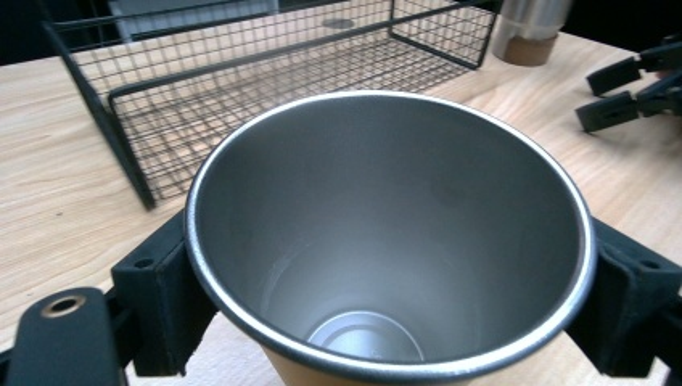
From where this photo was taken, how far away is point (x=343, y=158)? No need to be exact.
Roughly 4 in
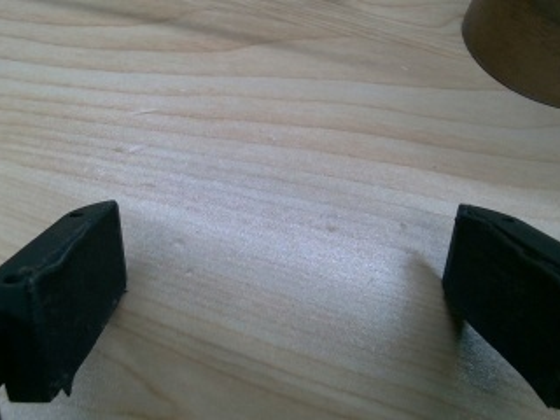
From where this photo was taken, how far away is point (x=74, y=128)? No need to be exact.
Roughly 5 in
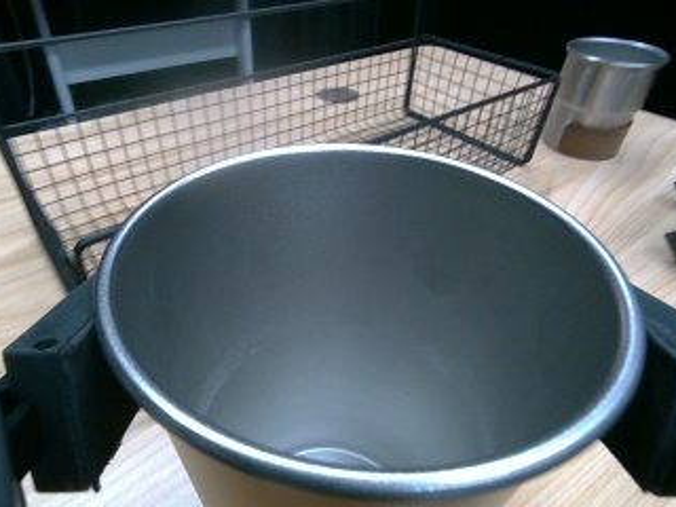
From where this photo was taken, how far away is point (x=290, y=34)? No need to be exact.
Roughly 89 in
